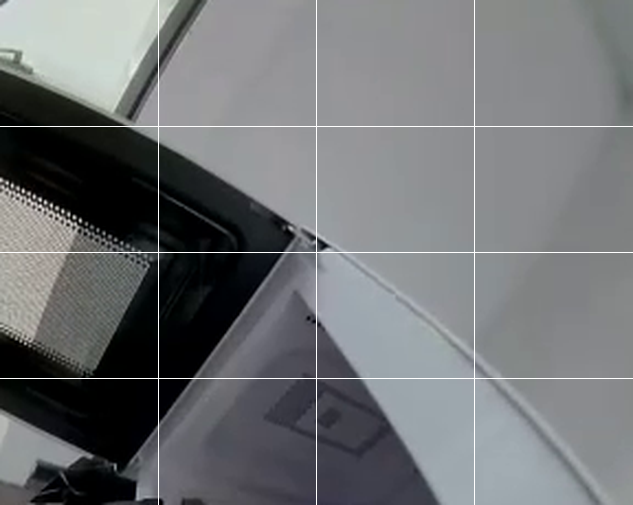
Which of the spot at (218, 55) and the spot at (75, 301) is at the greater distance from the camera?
The spot at (218, 55)
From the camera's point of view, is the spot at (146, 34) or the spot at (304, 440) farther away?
The spot at (146, 34)
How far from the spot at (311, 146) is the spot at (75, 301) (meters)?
0.458 meters
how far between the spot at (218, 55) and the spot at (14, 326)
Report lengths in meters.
0.446 meters
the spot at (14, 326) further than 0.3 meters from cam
No
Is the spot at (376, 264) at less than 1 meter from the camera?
Yes
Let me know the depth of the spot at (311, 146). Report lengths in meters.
0.567 meters
